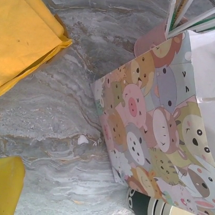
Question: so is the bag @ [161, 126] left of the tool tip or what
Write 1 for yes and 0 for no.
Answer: 0

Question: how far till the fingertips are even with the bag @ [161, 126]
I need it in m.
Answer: 0.126

